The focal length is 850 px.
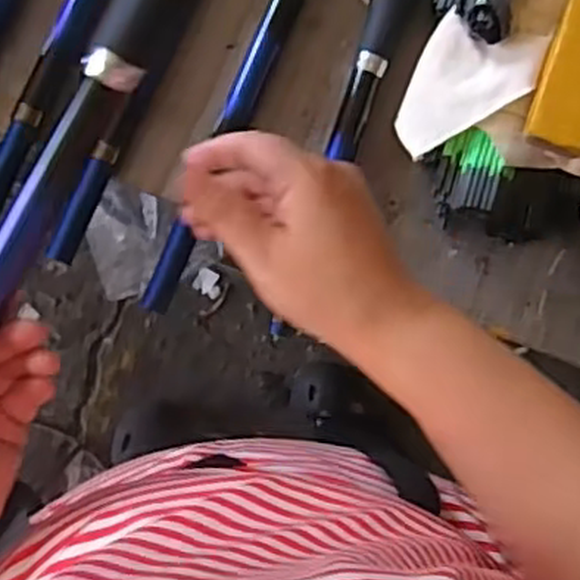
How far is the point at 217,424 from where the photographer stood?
1299 millimetres

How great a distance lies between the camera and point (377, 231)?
0.37 m

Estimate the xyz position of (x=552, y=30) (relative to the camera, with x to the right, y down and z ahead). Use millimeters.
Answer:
(162, -160, 512)

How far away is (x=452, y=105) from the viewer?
0.52 meters

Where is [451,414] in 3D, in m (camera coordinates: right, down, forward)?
(0.069, 0.053, 0.364)

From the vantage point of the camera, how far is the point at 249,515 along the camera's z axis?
348 millimetres

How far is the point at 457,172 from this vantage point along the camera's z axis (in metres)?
0.52

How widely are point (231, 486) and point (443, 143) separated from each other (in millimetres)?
262

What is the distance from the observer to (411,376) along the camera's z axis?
0.36 metres

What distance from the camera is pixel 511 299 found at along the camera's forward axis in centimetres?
55.4

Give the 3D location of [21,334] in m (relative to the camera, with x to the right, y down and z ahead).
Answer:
(-0.116, 0.019, 0.372)

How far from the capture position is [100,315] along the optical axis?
1.32m

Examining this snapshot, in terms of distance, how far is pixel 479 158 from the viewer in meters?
0.52
